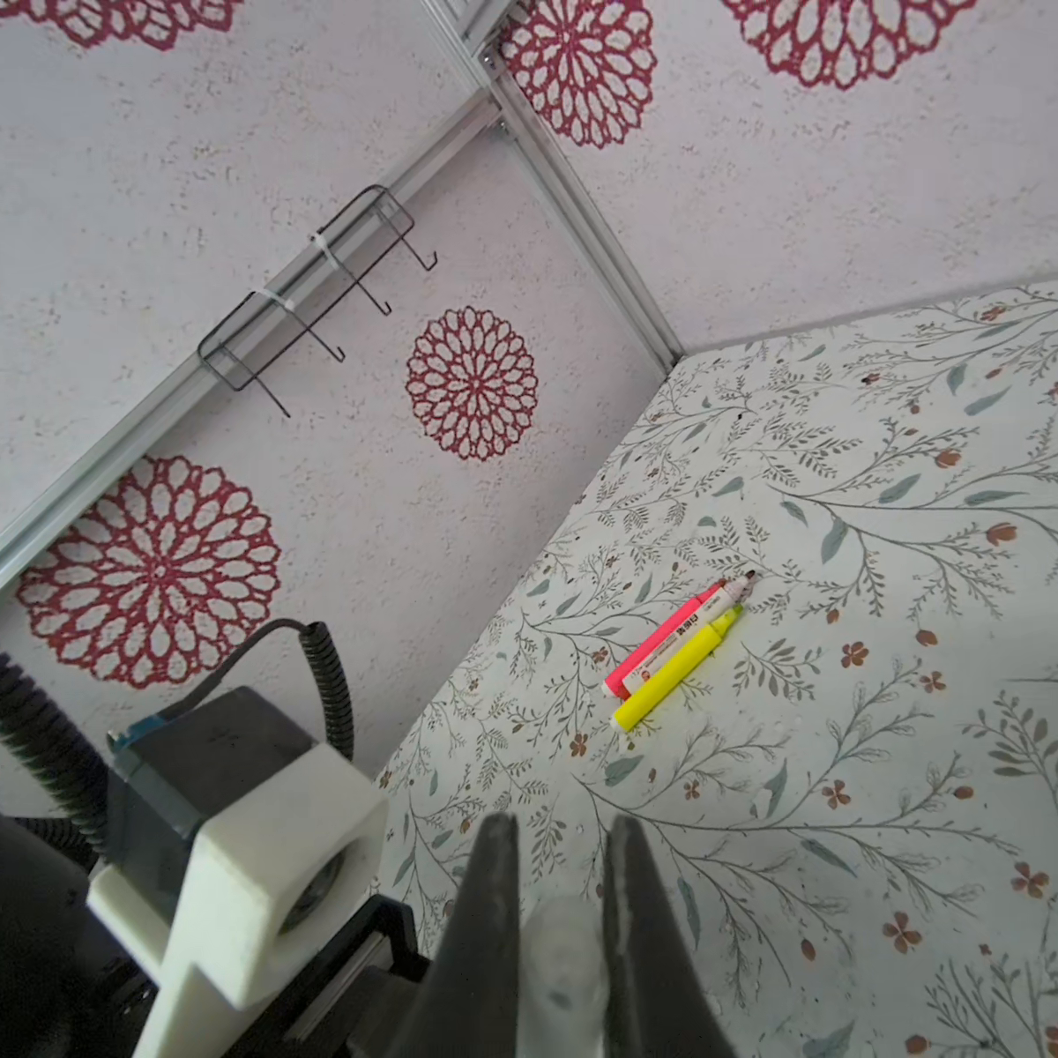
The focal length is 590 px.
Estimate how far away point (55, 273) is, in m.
0.51
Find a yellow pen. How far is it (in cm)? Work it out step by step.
Pixel: (706, 641)
Endpoints: (617, 726), (741, 606)
Size in pixels = √((741 - 617)² + (726 - 606)²) = 173 px
Physical size ≈ 12.0 cm
Depth = focal length × physical size / size in pixels = 590 × 12.0 / 173 = 40.9 cm
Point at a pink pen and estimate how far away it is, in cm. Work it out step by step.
Pixel: (648, 648)
Endpoints: (611, 693), (725, 579)
Size in pixels = √((725 - 611)² + (693 - 579)²) = 161 px
Physical size ≈ 11.9 cm
Depth = focal length × physical size / size in pixels = 590 × 11.9 / 161 = 43.6 cm
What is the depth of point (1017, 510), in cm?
34.4
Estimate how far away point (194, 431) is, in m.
0.57
